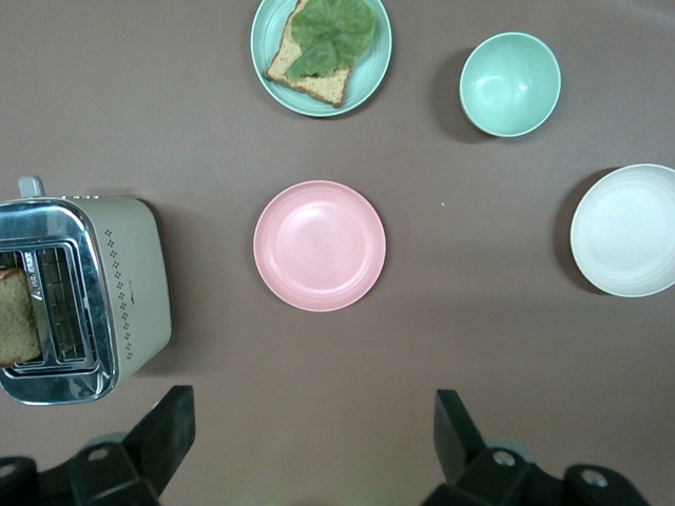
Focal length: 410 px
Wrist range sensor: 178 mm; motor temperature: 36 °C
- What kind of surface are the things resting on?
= A plain grey-brown tabletop
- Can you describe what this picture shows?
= A toaster holding a slice of bread sits on a plain surface with a pink plate, a white dish, a mint green bowl, and a mint plate holding bread topped with green leaves, while dark gripper fingers show at the bottom.
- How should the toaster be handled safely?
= Hold it by its outer sides and keep clear of the slots and metal top, which may be hot.
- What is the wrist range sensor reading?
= 178 mm
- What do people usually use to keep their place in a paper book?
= A bookmark
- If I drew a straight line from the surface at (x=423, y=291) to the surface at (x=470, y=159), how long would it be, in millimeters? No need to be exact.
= 211
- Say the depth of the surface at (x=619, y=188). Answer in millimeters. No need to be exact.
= 591
